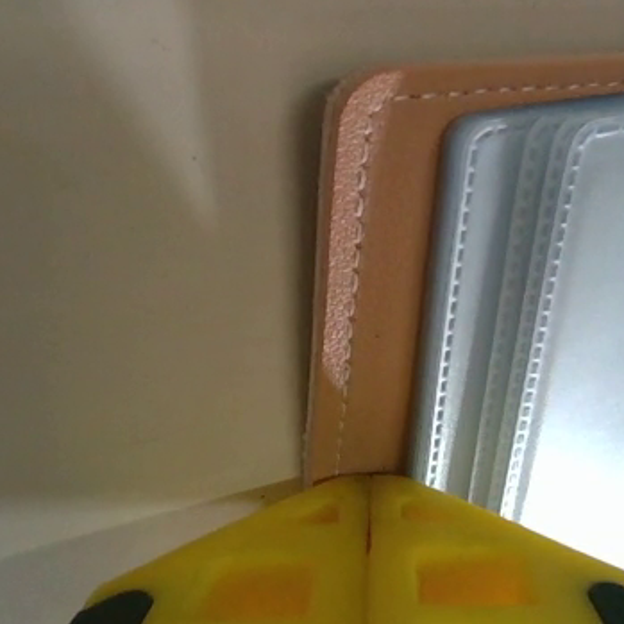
In camera terms, does the TCP go up or down to point at the card holder near (372, 252)?
A) up
B) down
A) up
